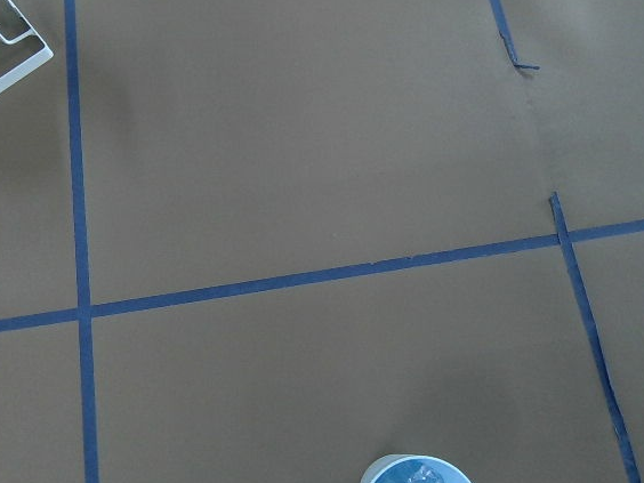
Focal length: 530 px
What is the true 3D distance from the surface at (42, 425) to the surface at (595, 263)? 0.462 m.
Find the distance between the surface at (131, 346) and the camera. 0.417 m.
Between the surface at (131, 346) and the surface at (177, 425), what's the distance? 0.071 m.
Depth comparison between the surface at (193, 47) and the surface at (42, 425): which is farther? The surface at (193, 47).
Give me the depth of the surface at (177, 425). 0.405 m.
Estimate depth: the surface at (595, 263). 0.453 m.
Say the depth of the surface at (492, 475). 0.406 m.
Depth to the surface at (574, 297), please. 0.444 m.
